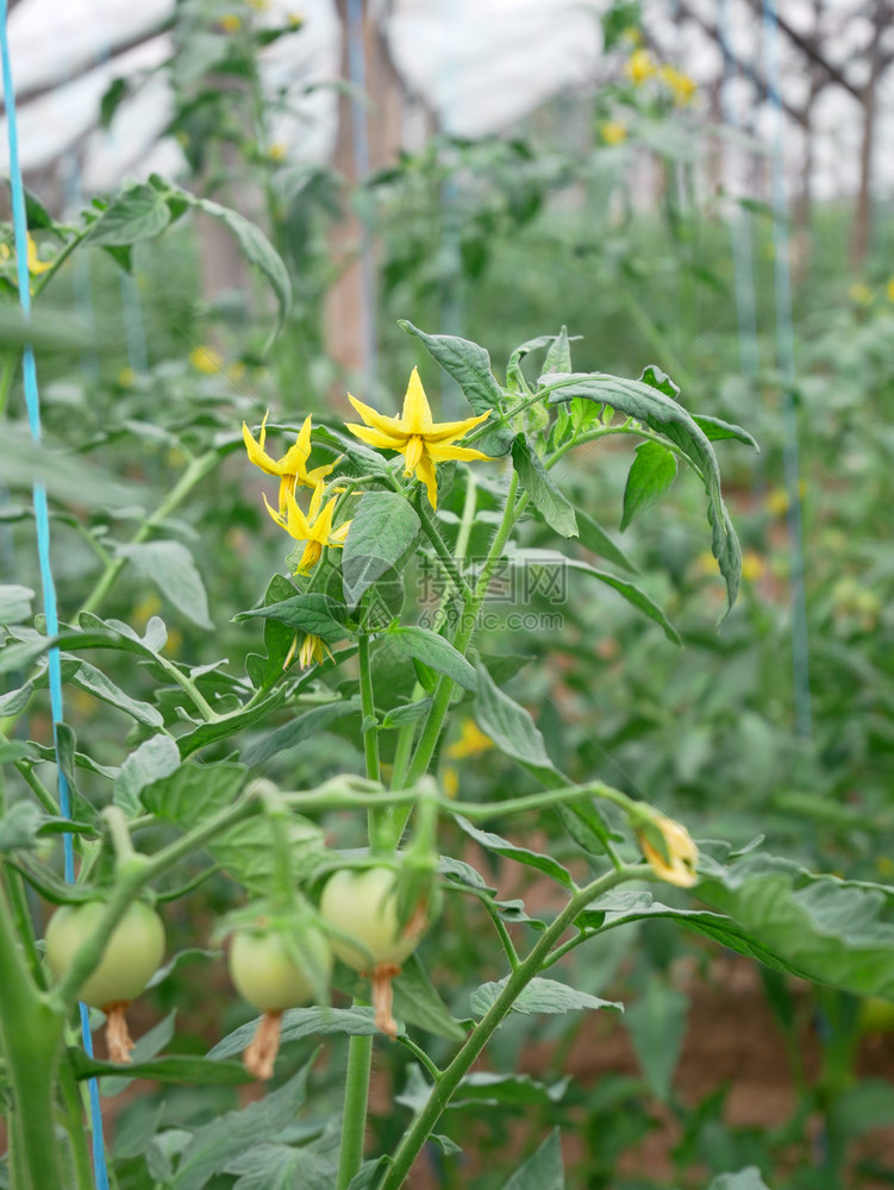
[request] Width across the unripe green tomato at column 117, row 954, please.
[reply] 19 millimetres
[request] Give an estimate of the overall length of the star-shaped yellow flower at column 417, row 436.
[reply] 28 millimetres
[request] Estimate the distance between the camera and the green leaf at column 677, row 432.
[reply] 326 millimetres
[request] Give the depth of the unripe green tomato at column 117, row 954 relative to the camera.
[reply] 281 millimetres
